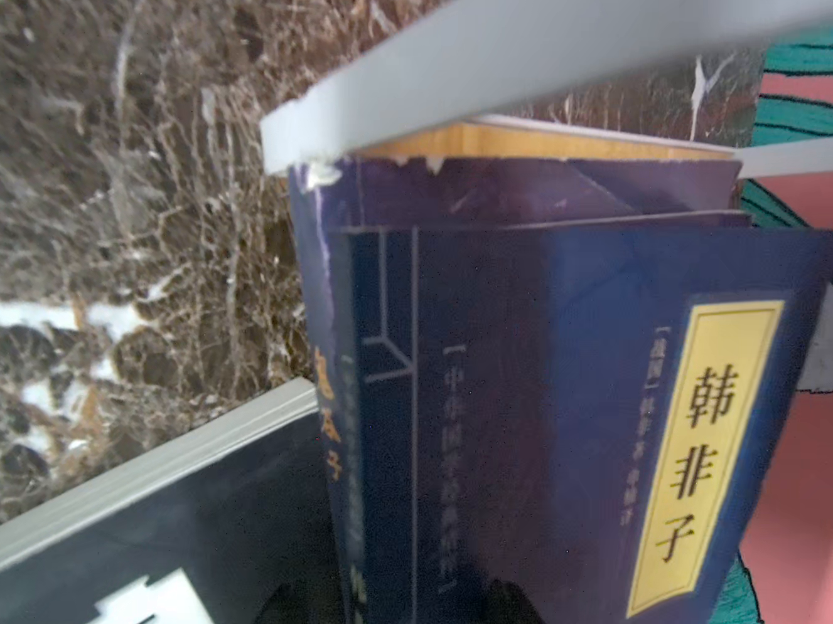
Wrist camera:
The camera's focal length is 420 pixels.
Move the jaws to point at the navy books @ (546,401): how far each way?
right: 33 millimeters / up: 43 millimeters
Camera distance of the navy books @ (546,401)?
86 millimeters
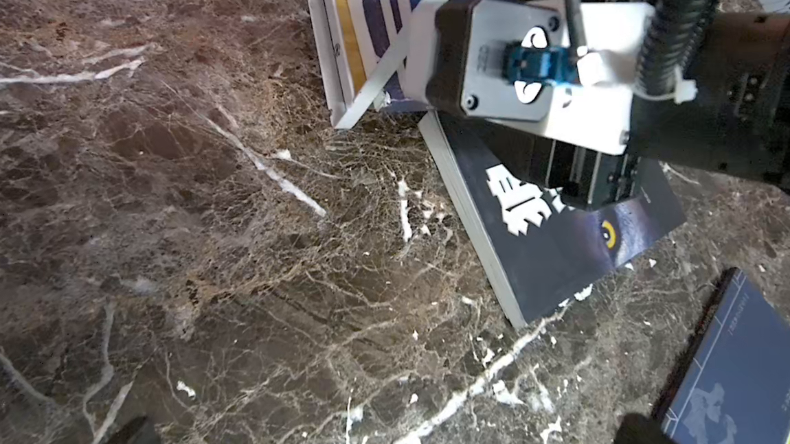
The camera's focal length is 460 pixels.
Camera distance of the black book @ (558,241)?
320 millimeters
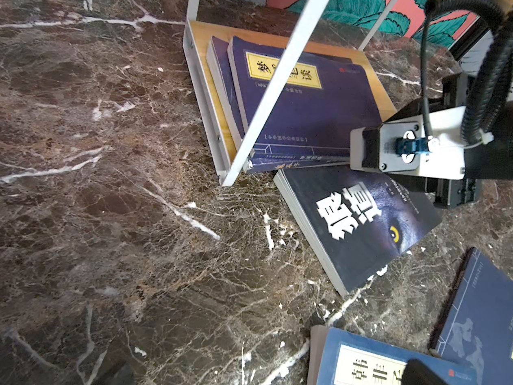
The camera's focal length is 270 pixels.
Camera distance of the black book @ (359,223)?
323 millimeters
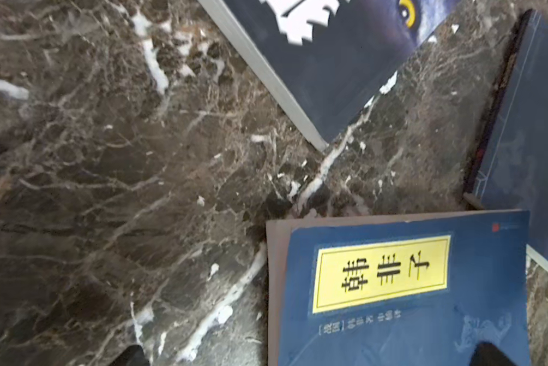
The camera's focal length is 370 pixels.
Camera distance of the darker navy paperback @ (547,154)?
295 millimeters
